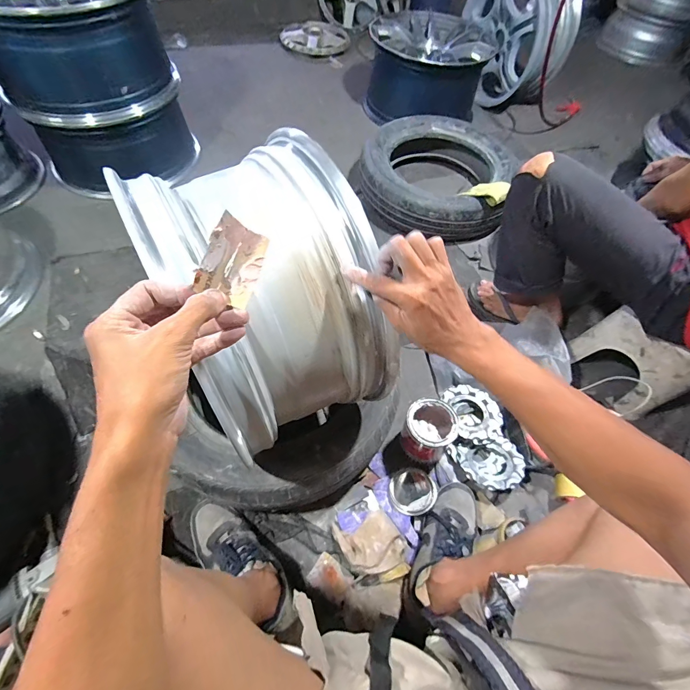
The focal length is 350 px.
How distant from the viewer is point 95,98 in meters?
1.06

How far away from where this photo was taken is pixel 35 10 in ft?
2.84

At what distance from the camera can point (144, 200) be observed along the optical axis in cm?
38.3

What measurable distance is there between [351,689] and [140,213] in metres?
0.54

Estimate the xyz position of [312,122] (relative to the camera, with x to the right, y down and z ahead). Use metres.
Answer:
(-0.142, -0.947, 1.516)

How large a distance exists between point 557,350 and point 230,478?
0.73 meters

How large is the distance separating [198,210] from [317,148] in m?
0.16

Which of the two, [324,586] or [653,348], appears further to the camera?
[653,348]

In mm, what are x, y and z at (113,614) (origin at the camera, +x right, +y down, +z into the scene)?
(-129, 151, 192)

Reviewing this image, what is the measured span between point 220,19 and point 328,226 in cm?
209.4

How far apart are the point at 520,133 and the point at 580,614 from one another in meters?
1.64

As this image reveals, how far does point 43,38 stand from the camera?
92.2 centimetres

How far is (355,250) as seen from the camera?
422mm

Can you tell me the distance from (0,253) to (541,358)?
1.39 m

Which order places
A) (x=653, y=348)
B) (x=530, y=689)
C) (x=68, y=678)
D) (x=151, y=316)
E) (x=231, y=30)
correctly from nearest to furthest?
1. (x=68, y=678)
2. (x=151, y=316)
3. (x=530, y=689)
4. (x=653, y=348)
5. (x=231, y=30)

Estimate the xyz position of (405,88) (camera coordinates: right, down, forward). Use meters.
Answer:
(0.229, -0.979, 1.366)

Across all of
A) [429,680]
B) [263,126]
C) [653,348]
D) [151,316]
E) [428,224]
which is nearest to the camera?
[151,316]

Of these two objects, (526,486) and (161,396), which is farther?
(526,486)

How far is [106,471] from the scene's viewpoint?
202mm

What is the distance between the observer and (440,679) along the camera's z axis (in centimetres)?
35.5

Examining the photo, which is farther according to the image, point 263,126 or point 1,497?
point 263,126

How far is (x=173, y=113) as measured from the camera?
48.05 inches

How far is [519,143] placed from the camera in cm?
147.1
